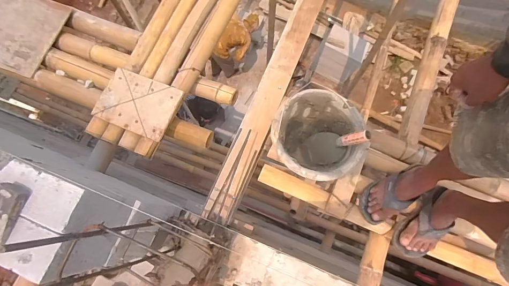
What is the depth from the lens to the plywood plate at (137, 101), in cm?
95.6
